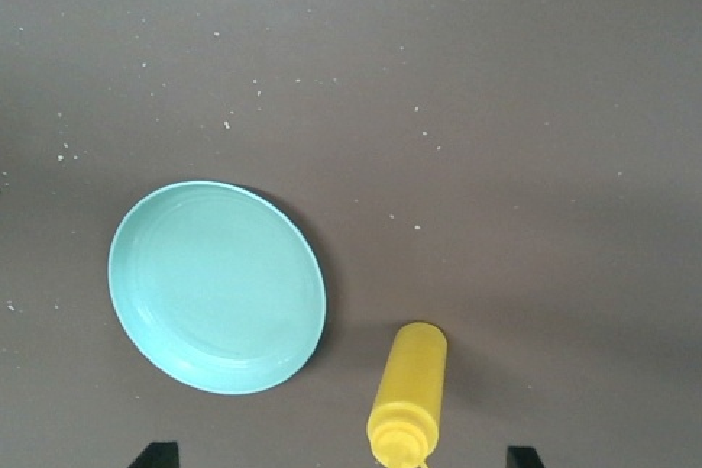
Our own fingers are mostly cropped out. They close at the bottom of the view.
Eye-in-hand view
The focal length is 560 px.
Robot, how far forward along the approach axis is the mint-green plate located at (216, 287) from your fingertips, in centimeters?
About 34.5cm.
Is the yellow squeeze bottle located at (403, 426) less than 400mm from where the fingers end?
Yes.
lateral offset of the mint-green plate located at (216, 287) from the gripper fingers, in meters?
Left: 0.139m.
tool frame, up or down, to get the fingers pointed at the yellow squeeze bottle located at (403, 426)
Down.
